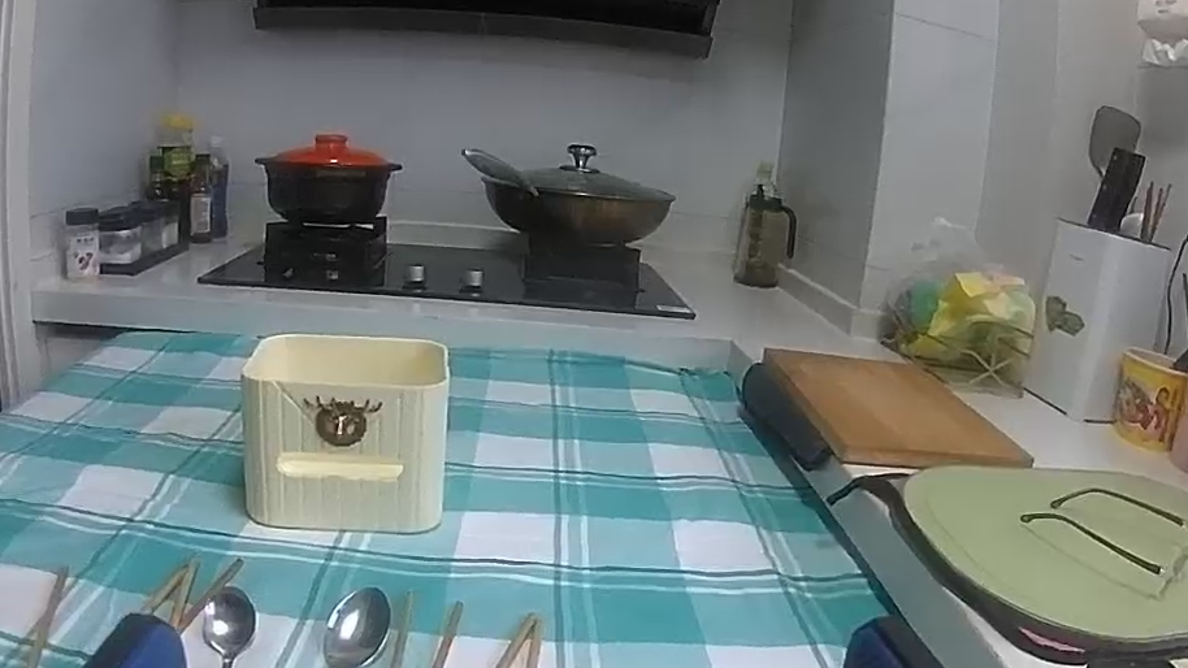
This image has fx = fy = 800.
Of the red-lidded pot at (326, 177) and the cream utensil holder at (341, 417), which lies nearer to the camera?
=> The cream utensil holder.
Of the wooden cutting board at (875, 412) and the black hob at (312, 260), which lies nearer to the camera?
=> The wooden cutting board.
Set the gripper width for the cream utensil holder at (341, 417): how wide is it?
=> About 15.5 centimeters.
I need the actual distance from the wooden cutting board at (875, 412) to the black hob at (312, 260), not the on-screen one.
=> About 90.3 centimeters.
